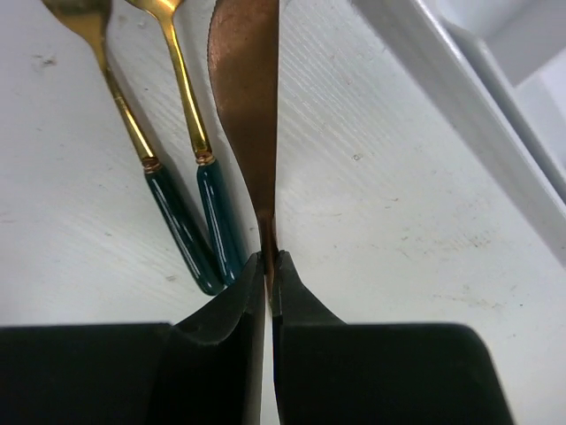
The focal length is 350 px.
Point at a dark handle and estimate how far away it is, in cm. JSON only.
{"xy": [193, 247], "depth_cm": 17.1}
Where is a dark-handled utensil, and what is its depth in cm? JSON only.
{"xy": [85, 17], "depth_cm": 11.7}
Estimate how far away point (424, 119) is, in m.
0.146
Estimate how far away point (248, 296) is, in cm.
9.6
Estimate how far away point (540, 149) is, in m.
0.153
